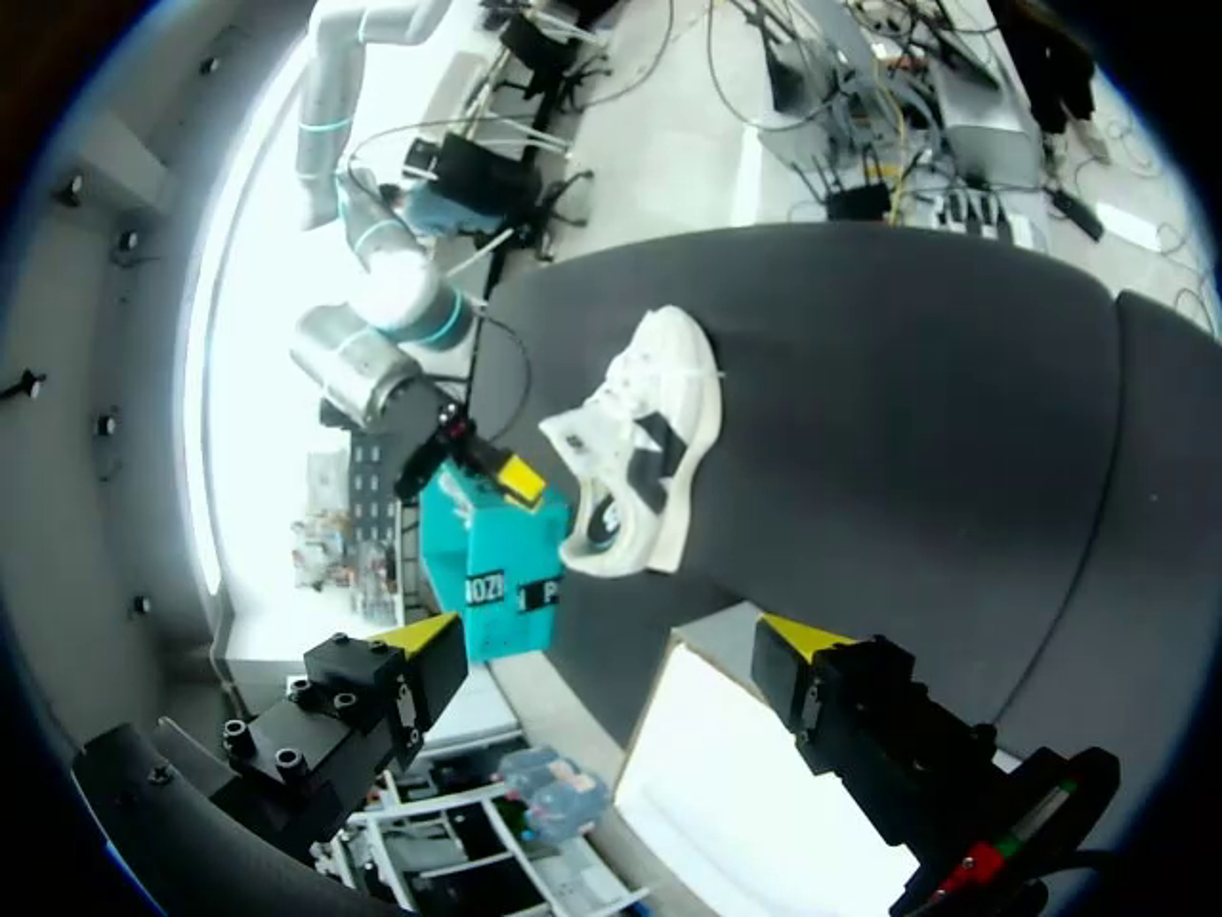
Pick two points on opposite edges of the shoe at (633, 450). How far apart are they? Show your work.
Actual size ≈ 22.6 cm
Opposite edges: (626, 350), (643, 569)
Size in the image = sqrt((643 - 626)^2 + (569 - 350)^2) = 220 px
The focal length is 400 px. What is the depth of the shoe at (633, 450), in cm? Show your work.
Depth = focal length * actual size / size in the image = 400 * 22.6 / 220 = 41.1 cm
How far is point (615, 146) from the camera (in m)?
1.79
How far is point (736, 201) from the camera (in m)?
1.18
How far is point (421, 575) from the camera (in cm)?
340.3
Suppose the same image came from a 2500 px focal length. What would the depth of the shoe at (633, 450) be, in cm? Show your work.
Depth = focal length * actual size / size in the image = 2500 * 22.6 / 220 = 256.8 cm
